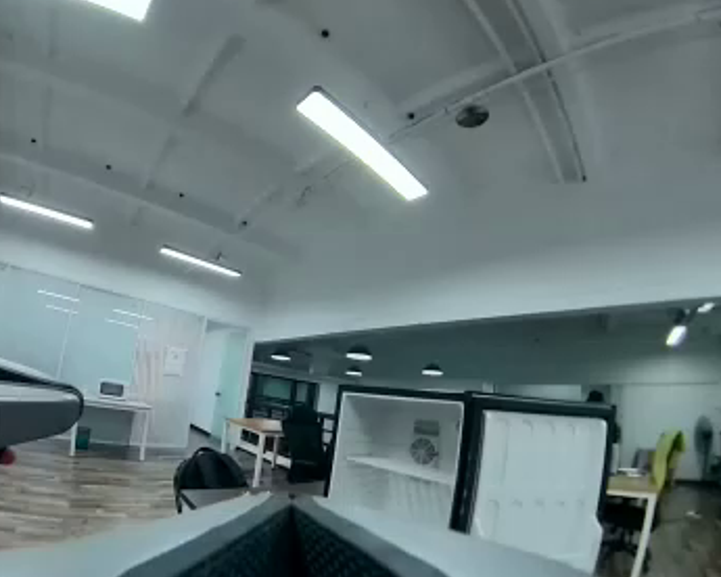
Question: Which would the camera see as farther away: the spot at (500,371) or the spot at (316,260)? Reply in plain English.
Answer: For the spot at (500,371) versus the spot at (316,260), the deeper object is the spot at (316,260).

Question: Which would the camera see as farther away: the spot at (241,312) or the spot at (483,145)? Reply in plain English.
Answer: For the spot at (241,312) versus the spot at (483,145), the deeper object is the spot at (241,312).

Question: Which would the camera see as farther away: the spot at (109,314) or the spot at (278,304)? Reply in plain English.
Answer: For the spot at (109,314) versus the spot at (278,304), the deeper object is the spot at (278,304).

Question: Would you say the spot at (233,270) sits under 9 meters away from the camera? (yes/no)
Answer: Yes

